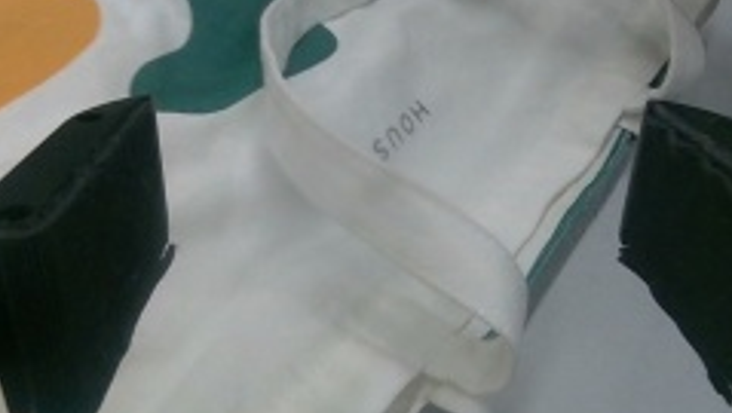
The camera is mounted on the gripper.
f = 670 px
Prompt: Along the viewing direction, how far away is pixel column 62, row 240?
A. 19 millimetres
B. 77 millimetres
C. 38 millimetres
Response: B

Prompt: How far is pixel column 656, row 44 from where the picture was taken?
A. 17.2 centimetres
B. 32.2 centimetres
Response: B

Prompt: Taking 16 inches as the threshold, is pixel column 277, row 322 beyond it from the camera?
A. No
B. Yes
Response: A

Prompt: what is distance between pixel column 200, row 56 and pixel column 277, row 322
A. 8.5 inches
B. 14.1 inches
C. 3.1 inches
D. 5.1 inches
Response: D

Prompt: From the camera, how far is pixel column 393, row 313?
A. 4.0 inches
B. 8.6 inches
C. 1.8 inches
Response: B

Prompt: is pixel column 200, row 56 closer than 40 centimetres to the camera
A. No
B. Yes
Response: B

